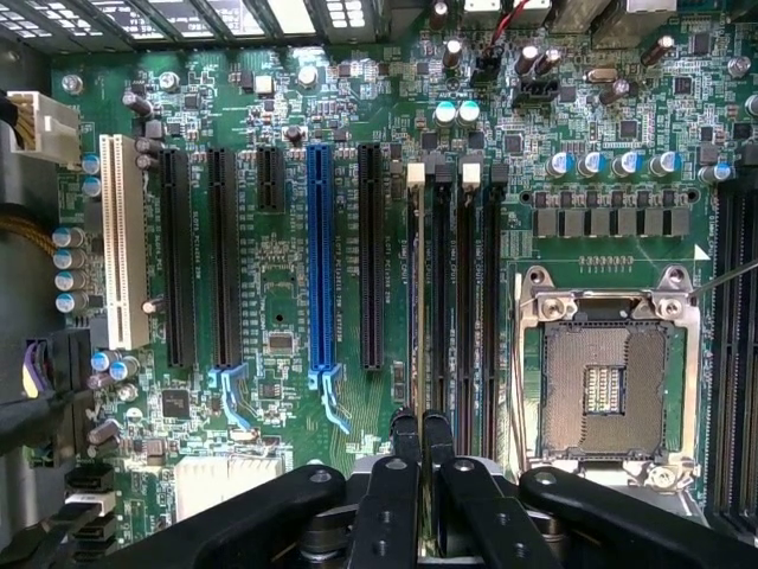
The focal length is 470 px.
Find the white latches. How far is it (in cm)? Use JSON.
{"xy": [416, 174], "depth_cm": 17.3}
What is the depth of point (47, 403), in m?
0.150
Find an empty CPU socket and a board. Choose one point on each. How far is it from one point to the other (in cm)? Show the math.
Empty CPU socket: pixel (608, 379), depth ≈ 19.2 cm
Board: pixel (283, 321), depth ≈ 19.9 cm
Offset across the image ≈ 13.8 cm
Depth offset = 19.9 − 19.2 = 0.7 cm
Total distance = √(offset across the image² + depth offset²) = √(13.8² + 0.7²) = 13.8 cm
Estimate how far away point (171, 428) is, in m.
0.205
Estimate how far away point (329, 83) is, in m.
0.191
